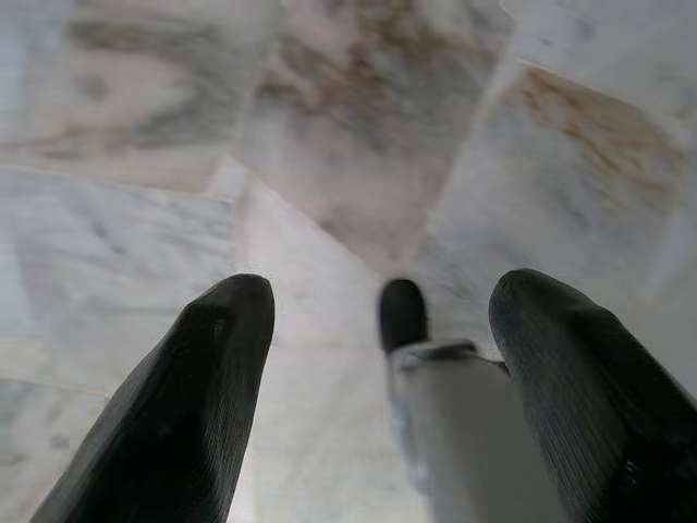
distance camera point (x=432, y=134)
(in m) ~0.661m.
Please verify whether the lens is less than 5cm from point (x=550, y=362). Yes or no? No.
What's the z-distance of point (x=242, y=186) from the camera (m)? ~0.670m.
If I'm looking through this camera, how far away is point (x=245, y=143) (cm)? ~67.0cm.
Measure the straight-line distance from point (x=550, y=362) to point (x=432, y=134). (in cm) ~62.7cm.
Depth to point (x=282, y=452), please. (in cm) ~67.5cm.
